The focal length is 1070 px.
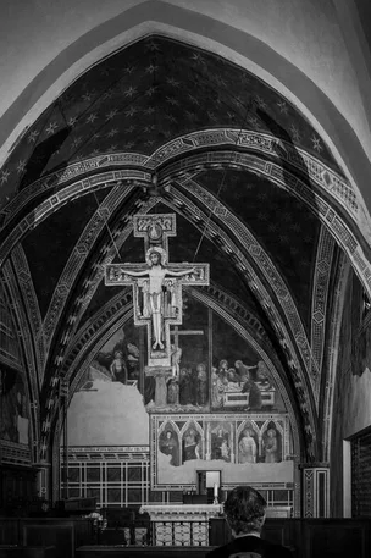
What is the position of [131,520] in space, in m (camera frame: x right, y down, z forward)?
(-1.03, 4.61, 20.24)

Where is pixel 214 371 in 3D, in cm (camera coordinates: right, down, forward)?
(62, 201, 2311)

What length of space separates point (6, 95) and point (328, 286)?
7.80 metres

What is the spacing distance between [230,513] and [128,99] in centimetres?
1158

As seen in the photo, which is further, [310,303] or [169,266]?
[310,303]

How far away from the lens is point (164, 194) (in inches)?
738

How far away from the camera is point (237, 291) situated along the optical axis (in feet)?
73.1

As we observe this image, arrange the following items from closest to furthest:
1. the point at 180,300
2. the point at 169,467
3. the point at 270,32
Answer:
the point at 270,32 → the point at 180,300 → the point at 169,467

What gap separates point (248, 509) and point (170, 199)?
49.2 feet

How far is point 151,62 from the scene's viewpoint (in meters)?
14.4

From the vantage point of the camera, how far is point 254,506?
4.18 metres

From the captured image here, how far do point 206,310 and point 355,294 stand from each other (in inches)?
254

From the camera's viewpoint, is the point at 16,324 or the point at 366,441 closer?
the point at 366,441

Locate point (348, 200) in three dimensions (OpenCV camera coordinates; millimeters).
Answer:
(1998, -957, 13156)

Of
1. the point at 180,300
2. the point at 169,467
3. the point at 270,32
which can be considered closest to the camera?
the point at 270,32

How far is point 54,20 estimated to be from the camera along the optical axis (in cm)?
1206

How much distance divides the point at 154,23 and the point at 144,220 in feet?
9.90

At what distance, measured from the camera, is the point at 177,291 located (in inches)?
590

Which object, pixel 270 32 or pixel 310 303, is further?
pixel 310 303

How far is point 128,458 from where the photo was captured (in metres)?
22.9

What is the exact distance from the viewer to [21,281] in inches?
794

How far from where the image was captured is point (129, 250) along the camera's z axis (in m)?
22.1

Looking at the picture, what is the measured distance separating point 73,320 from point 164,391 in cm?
322
